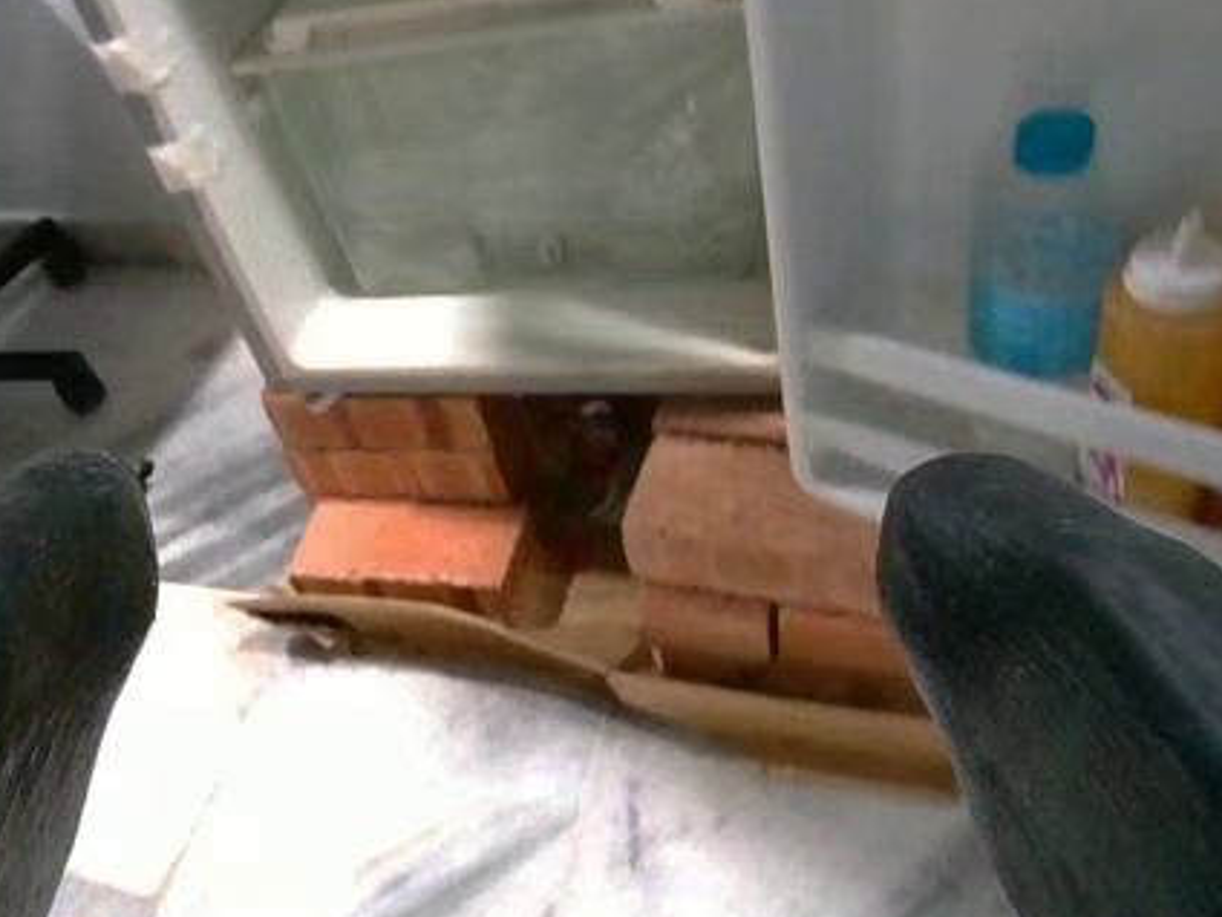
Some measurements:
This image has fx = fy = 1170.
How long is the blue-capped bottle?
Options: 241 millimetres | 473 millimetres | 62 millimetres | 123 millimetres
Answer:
123 millimetres
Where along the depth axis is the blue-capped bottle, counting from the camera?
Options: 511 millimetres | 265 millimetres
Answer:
511 millimetres
